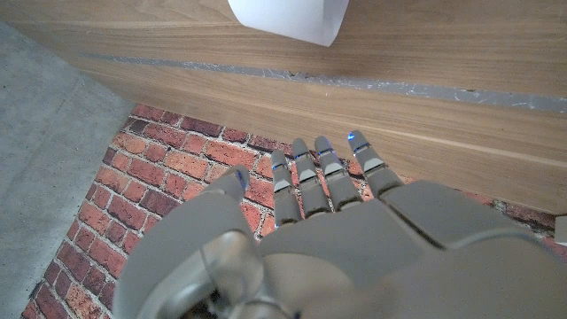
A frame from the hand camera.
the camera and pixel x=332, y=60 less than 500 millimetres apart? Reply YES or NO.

YES

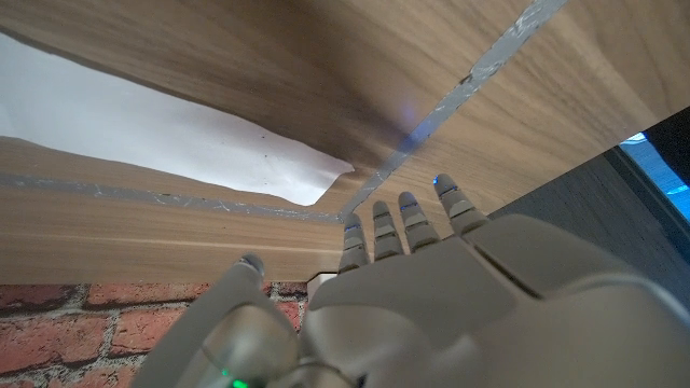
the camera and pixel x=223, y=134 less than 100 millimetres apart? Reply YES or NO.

NO

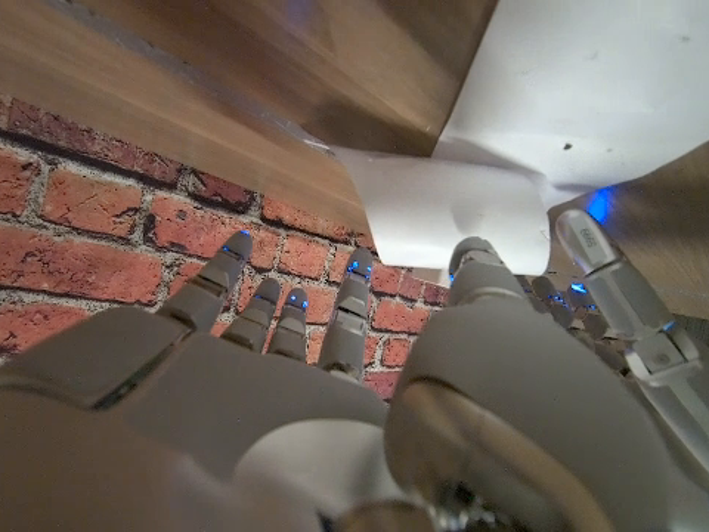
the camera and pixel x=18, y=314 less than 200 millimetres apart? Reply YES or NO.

NO

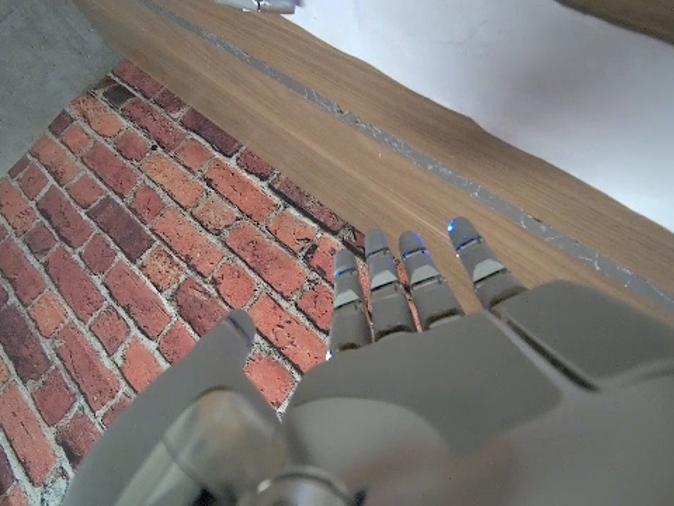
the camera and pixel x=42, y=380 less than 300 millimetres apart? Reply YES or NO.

NO

